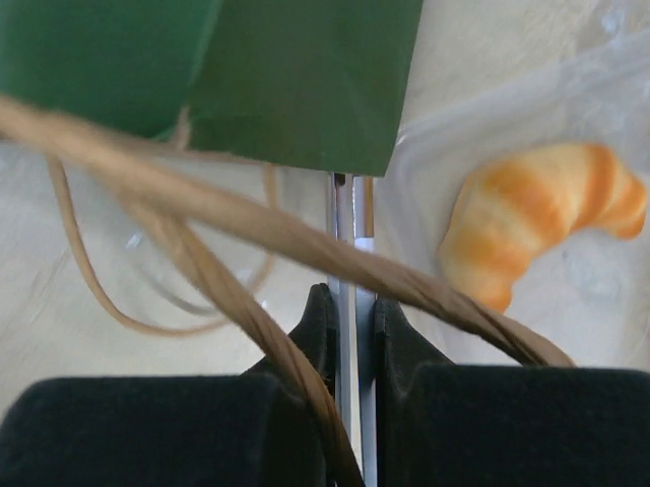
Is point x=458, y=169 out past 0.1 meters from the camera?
yes
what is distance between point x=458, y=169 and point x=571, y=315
0.117 meters
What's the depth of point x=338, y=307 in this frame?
0.121 meters
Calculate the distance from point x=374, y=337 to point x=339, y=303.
0.020 meters
